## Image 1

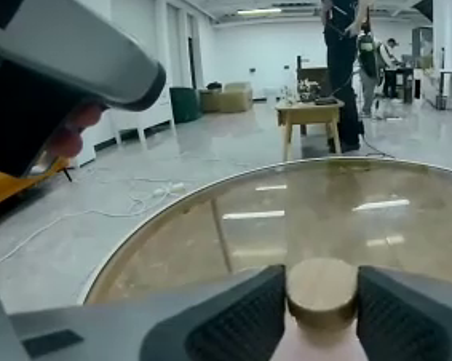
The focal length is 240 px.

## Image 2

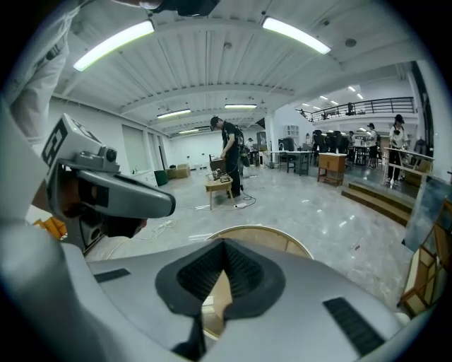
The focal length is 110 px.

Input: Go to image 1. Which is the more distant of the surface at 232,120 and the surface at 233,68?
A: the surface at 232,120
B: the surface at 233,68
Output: B
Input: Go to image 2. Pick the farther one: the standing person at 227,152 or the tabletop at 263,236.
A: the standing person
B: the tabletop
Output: A
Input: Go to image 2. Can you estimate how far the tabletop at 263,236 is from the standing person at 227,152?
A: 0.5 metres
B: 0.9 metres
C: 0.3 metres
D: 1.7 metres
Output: D
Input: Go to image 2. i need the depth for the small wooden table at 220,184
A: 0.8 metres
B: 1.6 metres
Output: B
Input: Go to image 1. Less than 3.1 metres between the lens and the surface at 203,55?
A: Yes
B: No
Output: B
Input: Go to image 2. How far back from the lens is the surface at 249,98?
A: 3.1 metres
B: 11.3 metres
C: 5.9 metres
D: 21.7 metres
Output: A
